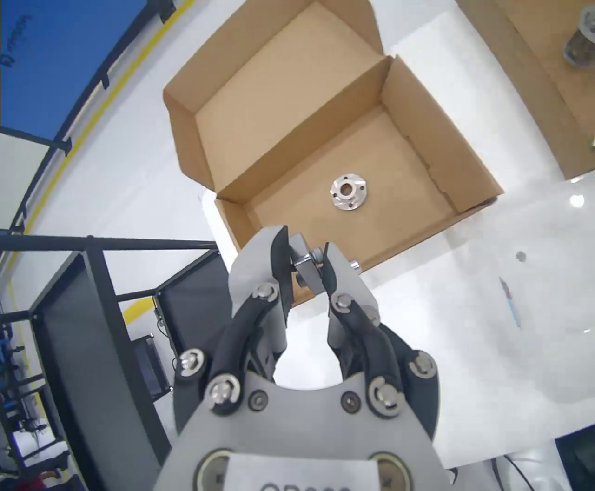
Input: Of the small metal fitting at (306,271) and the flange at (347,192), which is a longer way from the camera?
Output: The more distant is the flange.
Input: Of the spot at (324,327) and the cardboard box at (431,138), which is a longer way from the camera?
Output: The more distant is the spot at (324,327).
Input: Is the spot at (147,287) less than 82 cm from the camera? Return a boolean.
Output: False
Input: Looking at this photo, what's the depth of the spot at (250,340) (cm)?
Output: It's 8.0 cm away.
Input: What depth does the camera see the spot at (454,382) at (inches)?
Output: That's 11.4 in.
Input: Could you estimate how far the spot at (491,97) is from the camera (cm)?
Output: Depth: 27.0 cm.
